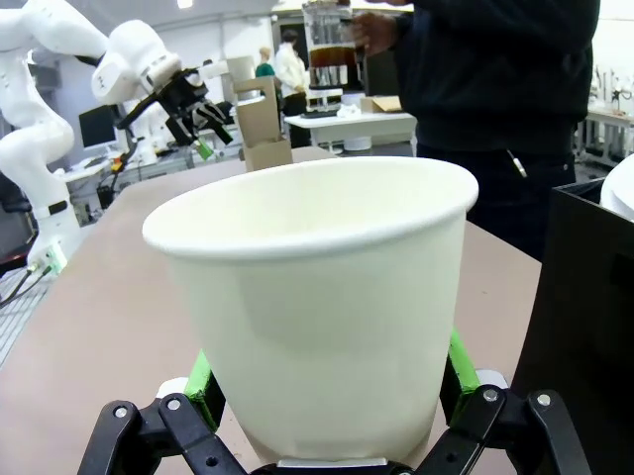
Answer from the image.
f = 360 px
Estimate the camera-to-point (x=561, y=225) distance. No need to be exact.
~14 cm
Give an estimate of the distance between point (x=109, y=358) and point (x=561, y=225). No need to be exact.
~35 cm
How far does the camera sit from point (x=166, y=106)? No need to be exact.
~61 cm
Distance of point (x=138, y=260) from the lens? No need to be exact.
~47 cm
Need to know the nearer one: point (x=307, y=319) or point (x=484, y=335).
point (x=307, y=319)
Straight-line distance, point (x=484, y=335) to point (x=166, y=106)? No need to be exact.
~64 cm
